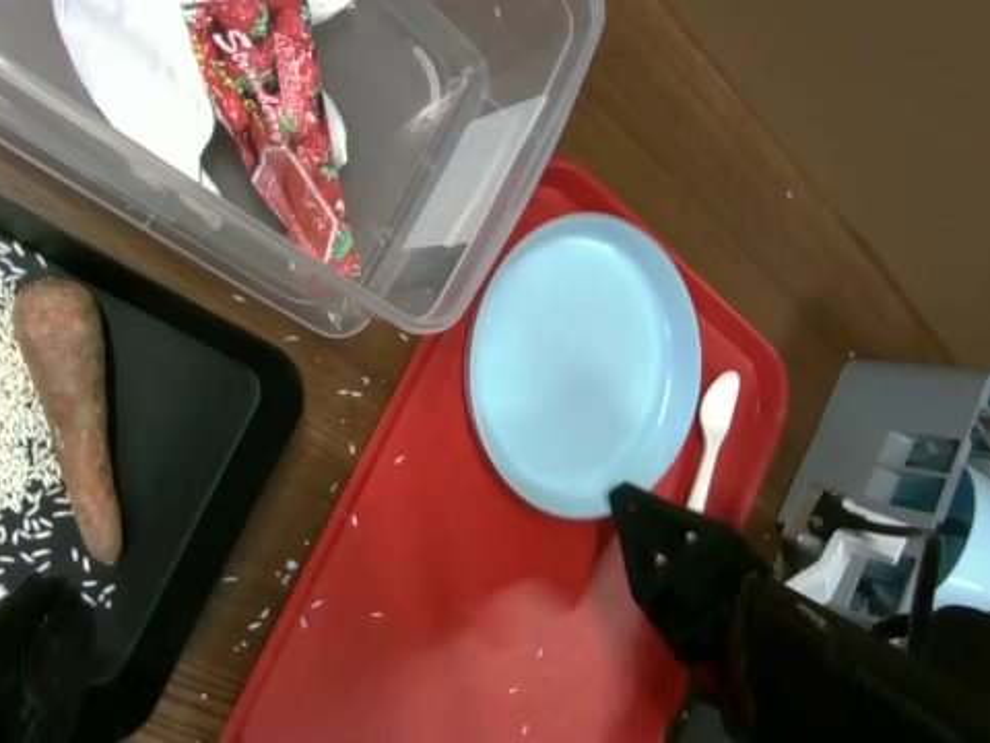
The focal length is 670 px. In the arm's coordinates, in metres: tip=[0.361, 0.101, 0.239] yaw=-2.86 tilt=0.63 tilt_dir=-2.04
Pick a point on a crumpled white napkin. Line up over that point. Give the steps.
Crumpled white napkin: at (133, 75)
Where the gripper would land: (178, 436)
Gap right in the picture ~ -0.021 m
Gap up in the picture ~ 0.160 m
Picture right, in the arm's axes = (cos(yaw), sin(yaw)) = (cos(-2.86), sin(-2.86)) = (-0.961, -0.278)
Picture up, in the arm's axes = (-sin(yaw), cos(yaw)) = (0.278, -0.961)
Move = gap right * picture right + gap up * picture up = -0.021 * (-0.961, -0.278) + 0.160 * (0.278, -0.961) = (0.065, -0.148) m
New position = tip + move = (0.361, 0.101) + (0.065, -0.148) = (0.426, -0.047) m
Distance to move = sqrt(0.065**2 + (-0.148)**2) = 0.162 m
Lined up already (within 0.02 m)? 0.162 >= 0.02, so no
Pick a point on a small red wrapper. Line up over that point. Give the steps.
Small red wrapper: at (285, 143)
Where the gripper would land: (178, 436)
Gap right in the picture ~ 0.044 m
Gap up in the picture ~ 0.138 m
Picture right, in the arm's axes = (cos(yaw), sin(yaw)) = (cos(-2.86), sin(-2.86)) = (-0.961, -0.278)
Picture up, in the arm's axes = (-sin(yaw), cos(yaw)) = (0.278, -0.961)
Move = gap right * picture right + gap up * picture up = 0.044 * (-0.961, -0.278) + 0.138 * (0.278, -0.961) = (-0.004, -0.145) m
New position = tip + move = (0.361, 0.101) + (-0.004, -0.145) = (0.357, -0.044) m
Distance to move = sqrt((-0.004)**2 + (-0.145)**2) = 0.145 m
Lined up already (within 0.02 m)? 0.145 >= 0.02, so no
